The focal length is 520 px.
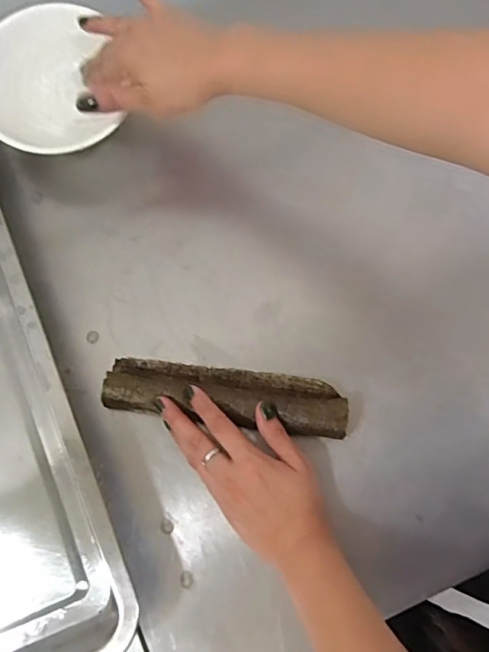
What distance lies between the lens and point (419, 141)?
1.133ft

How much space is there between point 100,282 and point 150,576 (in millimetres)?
261

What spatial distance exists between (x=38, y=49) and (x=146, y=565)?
0.47 m

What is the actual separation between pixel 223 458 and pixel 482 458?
21.9cm

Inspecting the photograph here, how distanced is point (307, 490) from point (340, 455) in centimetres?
5.7

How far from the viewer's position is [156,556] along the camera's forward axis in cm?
41.5

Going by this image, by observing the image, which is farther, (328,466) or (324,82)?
(328,466)

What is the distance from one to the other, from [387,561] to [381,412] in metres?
0.12

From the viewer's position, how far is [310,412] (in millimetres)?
422

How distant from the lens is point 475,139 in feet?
1.02

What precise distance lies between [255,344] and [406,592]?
0.799 ft

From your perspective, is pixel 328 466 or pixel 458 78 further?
pixel 328 466

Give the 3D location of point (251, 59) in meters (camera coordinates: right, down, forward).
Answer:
(0.006, -0.182, 0.383)

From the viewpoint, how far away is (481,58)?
0.30m

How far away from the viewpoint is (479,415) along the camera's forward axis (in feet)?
1.43

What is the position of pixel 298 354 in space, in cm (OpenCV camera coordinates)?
(5.0, 2.9, 46.6)

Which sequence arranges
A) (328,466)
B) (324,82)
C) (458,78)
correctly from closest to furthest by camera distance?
(458,78) < (324,82) < (328,466)

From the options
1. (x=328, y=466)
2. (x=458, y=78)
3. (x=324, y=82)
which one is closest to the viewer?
(x=458, y=78)

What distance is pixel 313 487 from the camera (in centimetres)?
39.6

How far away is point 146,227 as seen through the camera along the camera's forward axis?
50.7 centimetres

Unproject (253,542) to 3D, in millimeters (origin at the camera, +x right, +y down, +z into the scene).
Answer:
(8, 174, 396)

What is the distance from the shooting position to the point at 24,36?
497mm

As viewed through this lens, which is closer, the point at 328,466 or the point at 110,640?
the point at 110,640
